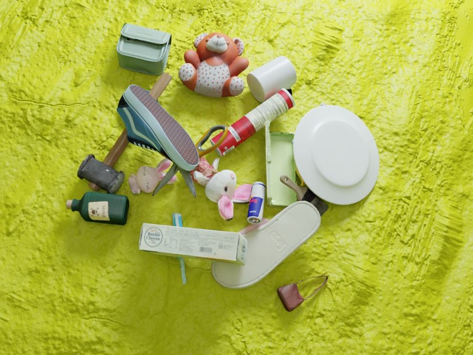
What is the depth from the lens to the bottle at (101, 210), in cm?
100.1
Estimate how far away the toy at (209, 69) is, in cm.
111.2
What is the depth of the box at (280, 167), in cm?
105.9
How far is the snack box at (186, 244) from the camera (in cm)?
94.3
